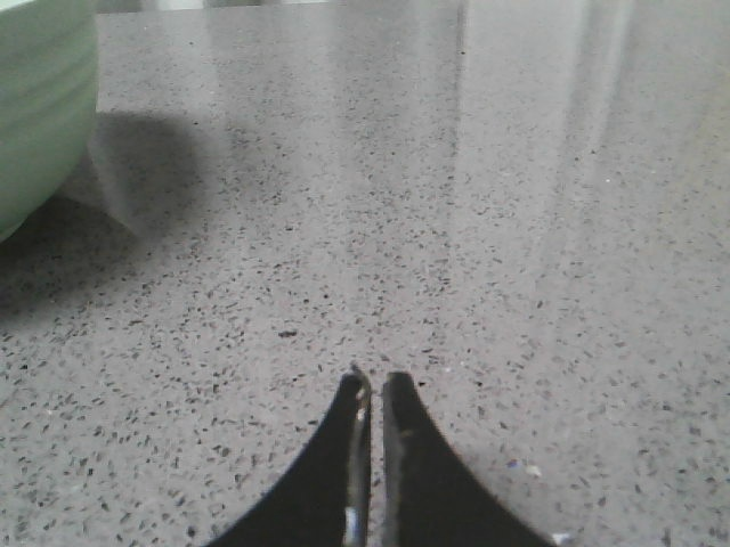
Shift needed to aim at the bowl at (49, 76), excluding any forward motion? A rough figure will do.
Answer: left by 106 millimetres; up by 63 millimetres
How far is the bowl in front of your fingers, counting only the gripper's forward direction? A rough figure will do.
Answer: 102 millimetres
